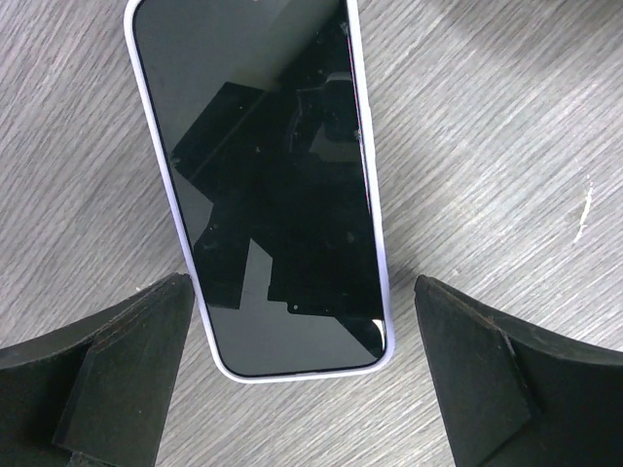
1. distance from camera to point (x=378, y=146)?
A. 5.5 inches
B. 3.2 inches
A
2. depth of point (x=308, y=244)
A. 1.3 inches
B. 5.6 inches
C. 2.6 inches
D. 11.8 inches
B
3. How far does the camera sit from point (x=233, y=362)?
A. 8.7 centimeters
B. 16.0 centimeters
B
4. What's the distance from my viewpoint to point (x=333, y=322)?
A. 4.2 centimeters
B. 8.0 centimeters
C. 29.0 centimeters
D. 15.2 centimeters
D
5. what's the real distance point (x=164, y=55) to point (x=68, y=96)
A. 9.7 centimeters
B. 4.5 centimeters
B
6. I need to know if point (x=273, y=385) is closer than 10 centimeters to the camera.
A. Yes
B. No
B
